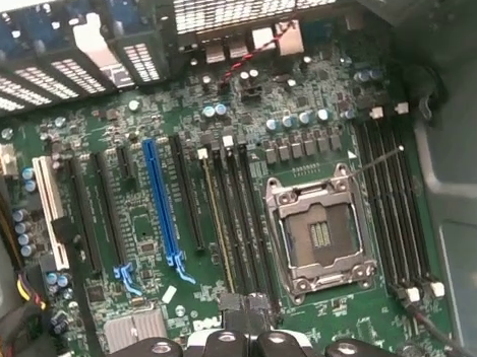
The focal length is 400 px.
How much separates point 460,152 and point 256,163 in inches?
5.68

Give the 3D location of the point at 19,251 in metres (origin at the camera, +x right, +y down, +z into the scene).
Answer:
(-0.168, 0.057, 0.297)

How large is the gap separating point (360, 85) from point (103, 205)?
0.222 meters

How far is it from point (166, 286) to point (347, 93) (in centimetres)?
21.0

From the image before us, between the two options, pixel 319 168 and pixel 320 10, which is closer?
pixel 320 10

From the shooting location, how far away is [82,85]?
0.270 metres

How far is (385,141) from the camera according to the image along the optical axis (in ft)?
1.063

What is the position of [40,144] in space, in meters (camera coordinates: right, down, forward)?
(-0.154, -0.026, 0.301)

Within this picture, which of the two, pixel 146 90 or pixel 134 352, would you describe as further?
pixel 146 90

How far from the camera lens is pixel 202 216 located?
314mm

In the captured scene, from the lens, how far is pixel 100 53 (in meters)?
0.218

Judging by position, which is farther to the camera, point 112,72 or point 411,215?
point 411,215

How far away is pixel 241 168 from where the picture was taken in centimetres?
31.3

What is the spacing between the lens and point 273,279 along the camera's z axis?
0.314 m

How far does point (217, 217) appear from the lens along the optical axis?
0.313 metres

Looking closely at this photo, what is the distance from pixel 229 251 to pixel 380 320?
0.136m

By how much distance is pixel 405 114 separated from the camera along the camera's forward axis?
32.6 centimetres
